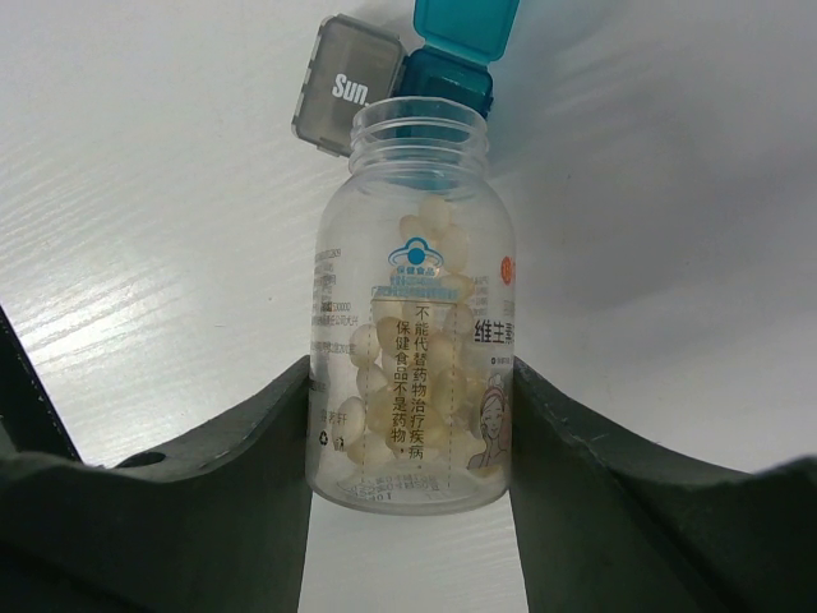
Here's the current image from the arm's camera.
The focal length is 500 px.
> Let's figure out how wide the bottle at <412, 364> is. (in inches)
About 1.9 inches
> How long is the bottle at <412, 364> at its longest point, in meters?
About 0.092 meters
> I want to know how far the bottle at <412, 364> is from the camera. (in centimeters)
About 10.4 centimeters
